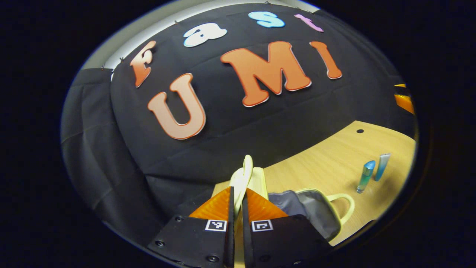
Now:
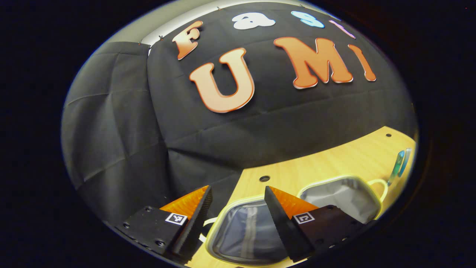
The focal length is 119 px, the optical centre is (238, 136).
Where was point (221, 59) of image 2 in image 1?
[171, 87]
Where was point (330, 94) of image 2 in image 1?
[284, 105]
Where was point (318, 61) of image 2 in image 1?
[270, 72]
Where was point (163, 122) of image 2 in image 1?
[135, 151]
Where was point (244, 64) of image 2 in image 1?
[192, 91]
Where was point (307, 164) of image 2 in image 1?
[271, 174]
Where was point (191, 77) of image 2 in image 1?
[149, 107]
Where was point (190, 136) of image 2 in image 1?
[160, 162]
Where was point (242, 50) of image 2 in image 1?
[189, 76]
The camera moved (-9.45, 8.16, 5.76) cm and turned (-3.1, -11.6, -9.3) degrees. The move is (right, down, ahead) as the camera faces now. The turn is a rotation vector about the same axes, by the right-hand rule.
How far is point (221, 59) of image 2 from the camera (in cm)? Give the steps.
Same point in image 1: (171, 87)
Lens distortion: too large to triangulate
Depth ~ 48.0 cm
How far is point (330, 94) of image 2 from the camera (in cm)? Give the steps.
Same point in image 1: (284, 105)
Lens distortion: too large to triangulate
Depth ~ 43.8 cm
